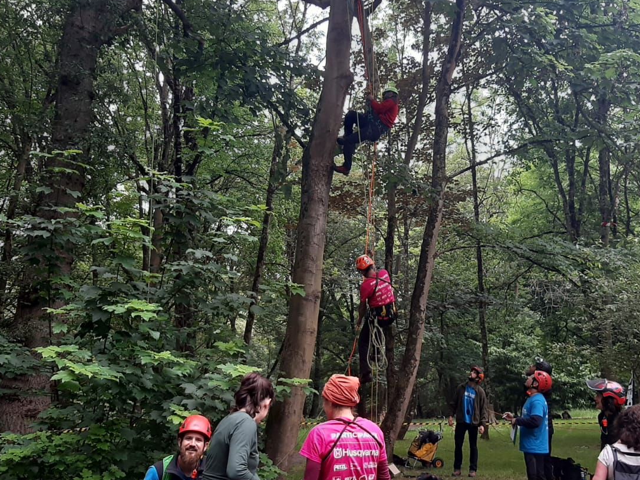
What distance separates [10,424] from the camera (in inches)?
266

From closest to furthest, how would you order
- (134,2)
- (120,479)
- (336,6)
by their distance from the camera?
(120,479) < (336,6) < (134,2)

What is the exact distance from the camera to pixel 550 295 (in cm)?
1172

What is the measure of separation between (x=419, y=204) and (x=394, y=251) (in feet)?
19.5

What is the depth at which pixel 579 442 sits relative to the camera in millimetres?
16761

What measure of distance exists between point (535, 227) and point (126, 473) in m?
18.9

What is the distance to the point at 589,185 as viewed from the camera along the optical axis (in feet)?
64.4

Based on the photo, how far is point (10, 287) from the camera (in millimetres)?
10028

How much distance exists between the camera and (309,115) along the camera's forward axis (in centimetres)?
949

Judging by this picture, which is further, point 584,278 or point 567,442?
point 567,442

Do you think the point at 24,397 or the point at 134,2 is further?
the point at 134,2

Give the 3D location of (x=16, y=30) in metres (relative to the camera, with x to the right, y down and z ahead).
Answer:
(-5.75, -3.98, 12.40)

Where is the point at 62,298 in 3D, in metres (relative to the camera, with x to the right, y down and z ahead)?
(-2.31, 0.53, 5.69)

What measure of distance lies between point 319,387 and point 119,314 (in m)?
17.7

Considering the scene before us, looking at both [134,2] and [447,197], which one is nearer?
[134,2]

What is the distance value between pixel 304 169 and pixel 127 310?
3510mm

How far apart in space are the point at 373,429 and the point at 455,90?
10.9 metres

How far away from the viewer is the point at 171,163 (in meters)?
13.1

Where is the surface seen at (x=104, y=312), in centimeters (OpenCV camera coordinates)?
(-182, 62, 533)

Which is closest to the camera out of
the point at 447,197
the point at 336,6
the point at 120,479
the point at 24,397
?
the point at 120,479

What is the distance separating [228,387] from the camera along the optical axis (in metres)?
5.22

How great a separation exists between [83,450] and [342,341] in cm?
1681

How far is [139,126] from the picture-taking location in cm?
1676
